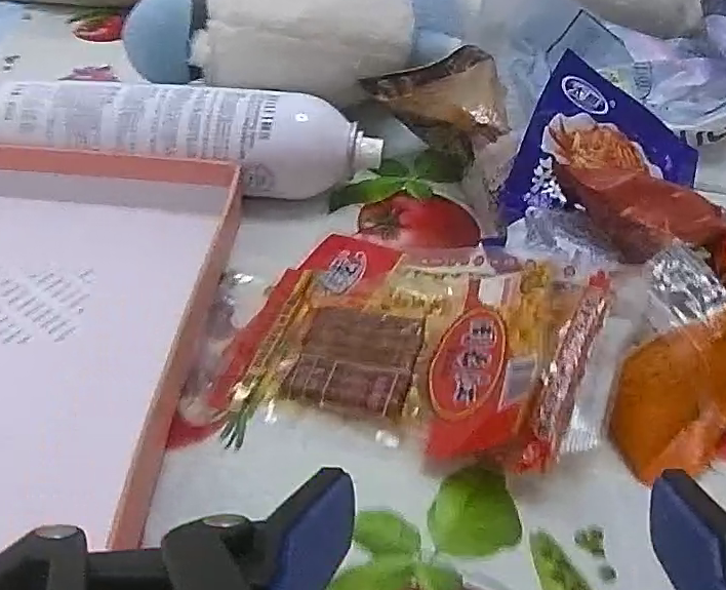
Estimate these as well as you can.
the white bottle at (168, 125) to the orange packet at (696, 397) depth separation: 9.6 centimeters
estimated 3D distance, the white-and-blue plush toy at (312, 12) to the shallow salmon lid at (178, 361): 21.7 centimeters
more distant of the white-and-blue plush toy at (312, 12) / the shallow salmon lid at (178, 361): the white-and-blue plush toy
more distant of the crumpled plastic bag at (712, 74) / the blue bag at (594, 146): the crumpled plastic bag
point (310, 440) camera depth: 31.2 centimeters
